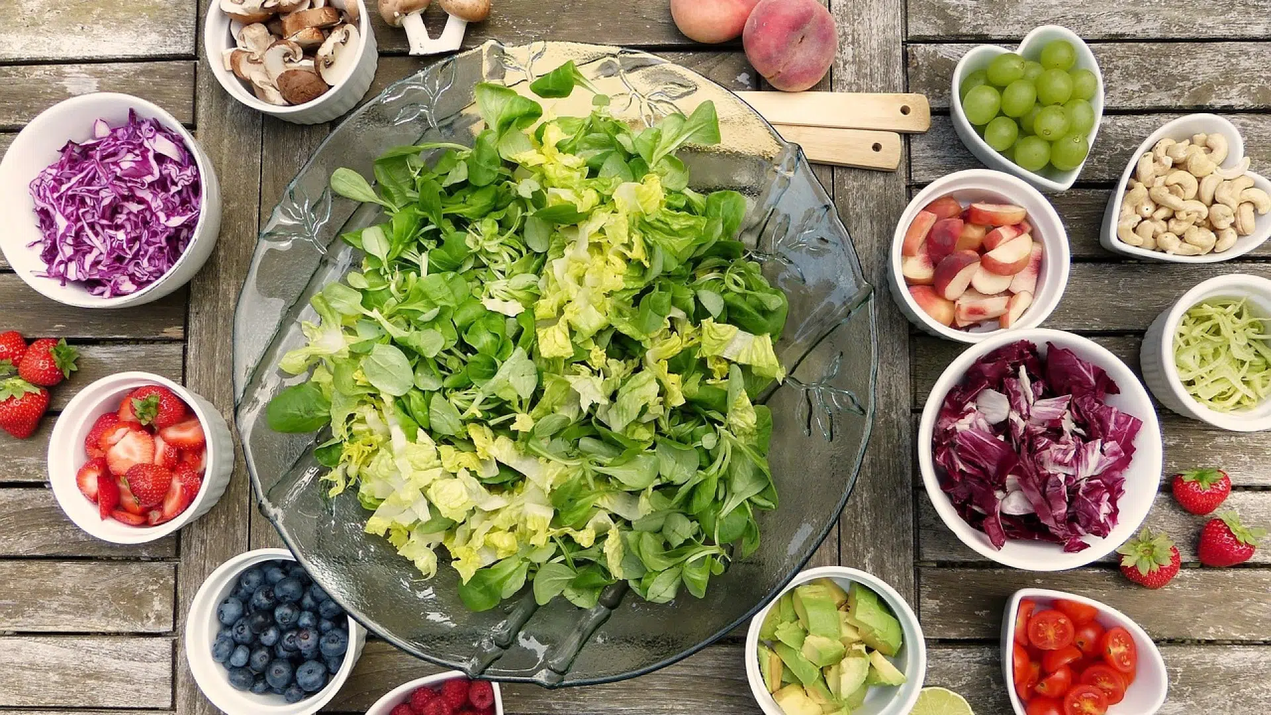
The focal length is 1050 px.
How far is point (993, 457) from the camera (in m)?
0.553
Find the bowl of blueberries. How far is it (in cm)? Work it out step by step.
Pixel: (269, 637)
Edge pixels: (194, 594), (343, 682)
Span in pixels = √((343 − 194)² + (682 − 594)²) = 173 px
Real span ≈ 9.8 cm
Depth = focal length × real span ÷ span in pixels = 1050 × 9.8 ÷ 173 = 59.5 cm
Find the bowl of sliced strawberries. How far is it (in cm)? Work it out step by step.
Pixel: (139, 457)
Edge pixels: (48, 473), (233, 440)
Span in pixels = √((233 − 48)² + (473 − 440)²) = 188 px
Real span ≈ 10.7 cm
Depth = focal length × real span ÷ span in pixels = 1050 × 10.7 ÷ 188 = 59.8 cm
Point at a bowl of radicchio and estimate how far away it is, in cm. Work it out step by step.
Pixel: (1040, 451)
Edge pixels: (943, 374), (1139, 524)
Span in pixels = √((1139 − 943)² + (524 − 374)²) = 247 px
Real span ≈ 13.1 cm
Depth = focal length × real span ÷ span in pixels = 1050 × 13.1 ÷ 247 = 55.7 cm
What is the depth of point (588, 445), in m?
0.483
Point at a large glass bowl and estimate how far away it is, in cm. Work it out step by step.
Pixel: (798, 404)
Edge pixels: (254, 485), (859, 271)
Span in pixels = √((859 − 254)² + (485 − 271)²) = 642 px
Real span ≈ 31.9 cm
Depth = focal length × real span ÷ span in pixels = 1050 × 31.9 ÷ 642 = 52.2 cm
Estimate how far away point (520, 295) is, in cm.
49.1
